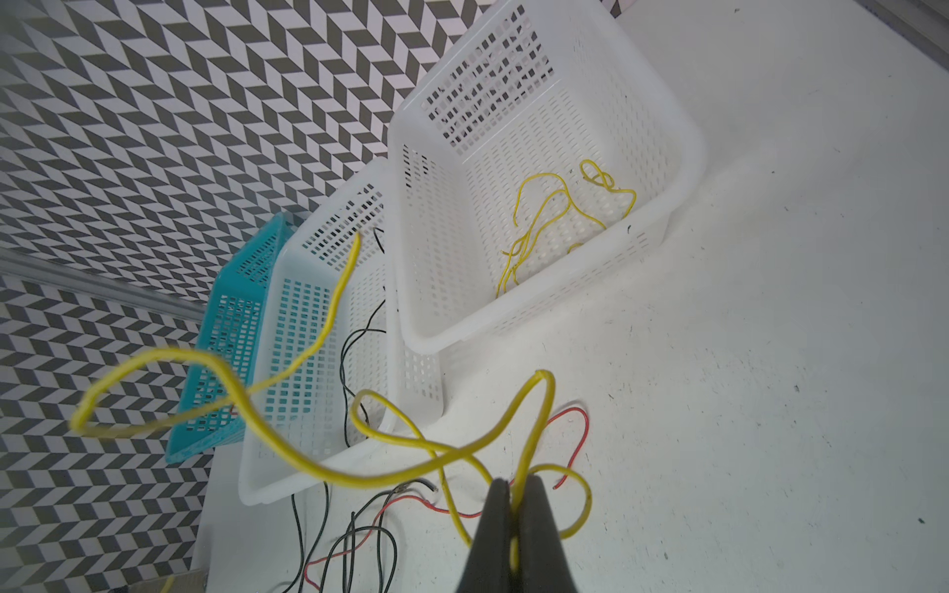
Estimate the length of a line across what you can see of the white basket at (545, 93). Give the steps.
True size ≈ 27.8 cm
Edge pixels: (389, 227), (661, 79)
Size in pixels = √((661 - 389)² + (227 - 79)²) = 310 px
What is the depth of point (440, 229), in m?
0.418
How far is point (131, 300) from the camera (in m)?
0.710
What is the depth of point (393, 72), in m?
0.434
